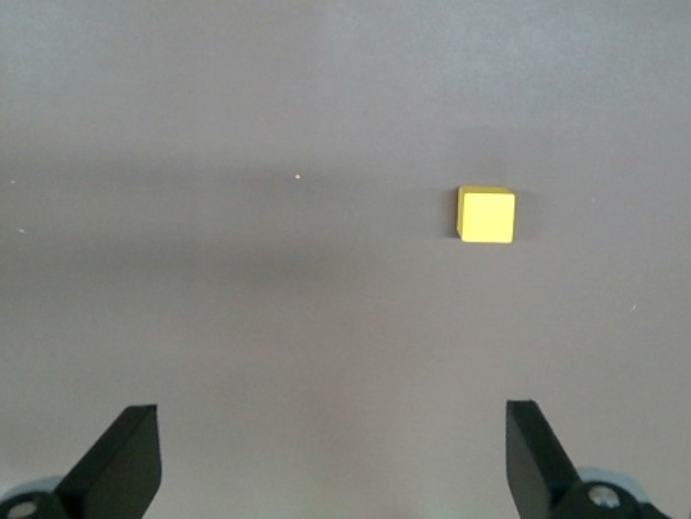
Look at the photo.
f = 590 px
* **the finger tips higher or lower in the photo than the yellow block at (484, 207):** Lower.
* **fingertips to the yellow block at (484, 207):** 17.0 in.
